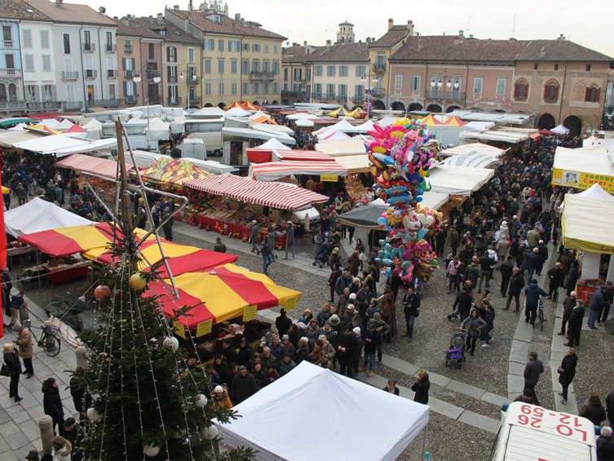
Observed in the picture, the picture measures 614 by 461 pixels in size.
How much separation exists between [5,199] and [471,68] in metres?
42.3

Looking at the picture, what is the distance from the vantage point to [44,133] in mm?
27460

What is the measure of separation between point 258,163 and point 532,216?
1077 centimetres

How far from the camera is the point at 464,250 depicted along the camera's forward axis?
14.7 meters

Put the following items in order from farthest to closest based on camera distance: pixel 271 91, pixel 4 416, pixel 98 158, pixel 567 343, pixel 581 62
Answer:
pixel 271 91, pixel 581 62, pixel 98 158, pixel 567 343, pixel 4 416

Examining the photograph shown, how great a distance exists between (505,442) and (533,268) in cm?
899

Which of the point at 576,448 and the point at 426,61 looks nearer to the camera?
the point at 576,448

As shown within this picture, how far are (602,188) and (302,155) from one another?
35.7 ft

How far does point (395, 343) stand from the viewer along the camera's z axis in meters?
11.9

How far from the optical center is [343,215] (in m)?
16.2

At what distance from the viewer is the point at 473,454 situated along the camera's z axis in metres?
8.42

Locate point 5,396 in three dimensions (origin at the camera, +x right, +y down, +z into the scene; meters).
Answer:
(-4.96, 2.72, 9.58)

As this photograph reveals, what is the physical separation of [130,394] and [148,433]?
35cm

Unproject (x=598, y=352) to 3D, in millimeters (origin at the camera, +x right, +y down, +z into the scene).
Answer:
(5710, 2378, 11633)

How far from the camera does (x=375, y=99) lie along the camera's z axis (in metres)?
58.8

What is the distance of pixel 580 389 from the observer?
10270mm

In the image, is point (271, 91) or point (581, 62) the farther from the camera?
point (271, 91)

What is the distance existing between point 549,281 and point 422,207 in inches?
139

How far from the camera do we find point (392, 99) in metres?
57.8

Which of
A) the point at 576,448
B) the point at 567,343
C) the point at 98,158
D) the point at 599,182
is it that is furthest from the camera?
the point at 98,158

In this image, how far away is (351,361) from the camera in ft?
33.5

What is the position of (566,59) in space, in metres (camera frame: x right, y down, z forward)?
(20.92, -13.82, 47.93)

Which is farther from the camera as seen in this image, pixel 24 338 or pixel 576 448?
pixel 24 338
